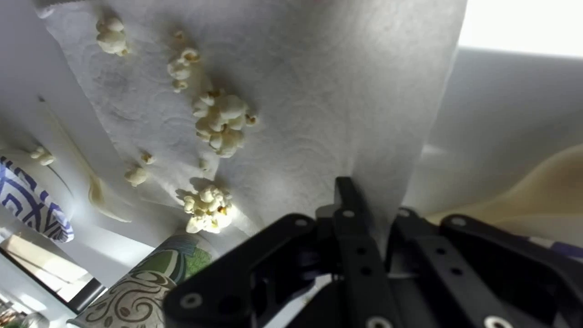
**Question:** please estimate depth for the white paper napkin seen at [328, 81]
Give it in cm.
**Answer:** Depth: 16 cm.

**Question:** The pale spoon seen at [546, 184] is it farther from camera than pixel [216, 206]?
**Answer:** no

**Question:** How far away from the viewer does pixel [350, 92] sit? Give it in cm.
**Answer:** The camera is 15 cm from pixel [350, 92].

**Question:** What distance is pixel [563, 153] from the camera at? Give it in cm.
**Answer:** Maybe 14 cm.

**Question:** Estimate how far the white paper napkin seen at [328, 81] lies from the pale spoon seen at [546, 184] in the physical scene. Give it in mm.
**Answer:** Close to 104 mm.

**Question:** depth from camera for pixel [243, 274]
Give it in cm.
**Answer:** Maybe 9 cm.

